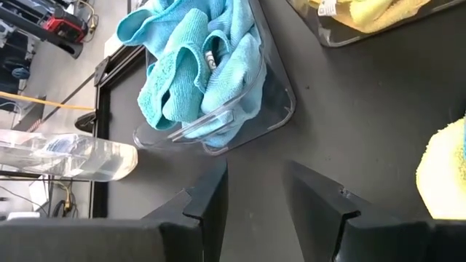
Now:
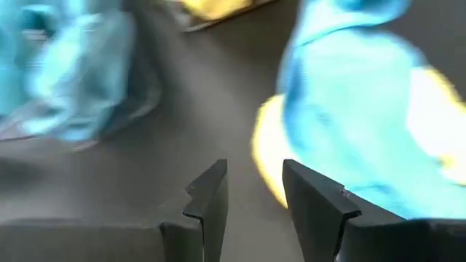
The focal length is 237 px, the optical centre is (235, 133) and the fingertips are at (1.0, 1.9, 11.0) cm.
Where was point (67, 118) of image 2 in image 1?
[218, 127]
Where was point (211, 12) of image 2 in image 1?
[365, 26]
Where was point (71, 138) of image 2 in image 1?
[213, 144]
